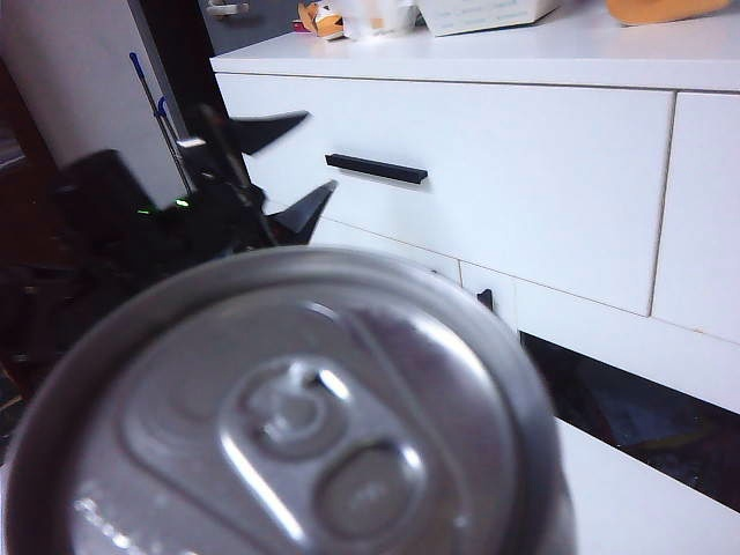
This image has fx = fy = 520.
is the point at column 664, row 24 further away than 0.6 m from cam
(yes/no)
No.

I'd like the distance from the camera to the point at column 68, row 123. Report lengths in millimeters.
About 1913 mm.

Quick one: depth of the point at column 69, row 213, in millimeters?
Maybe 368 mm.

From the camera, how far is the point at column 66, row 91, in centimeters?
187.1 cm.

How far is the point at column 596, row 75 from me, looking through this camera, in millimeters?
Somewhere near 374 mm.

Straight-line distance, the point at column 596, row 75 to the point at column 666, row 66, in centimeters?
Around 4.7 cm.

